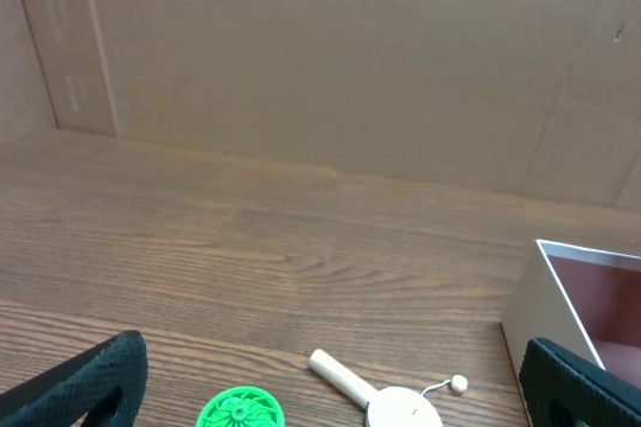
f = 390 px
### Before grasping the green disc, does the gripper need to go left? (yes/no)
Yes

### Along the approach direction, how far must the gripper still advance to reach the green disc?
8.7cm

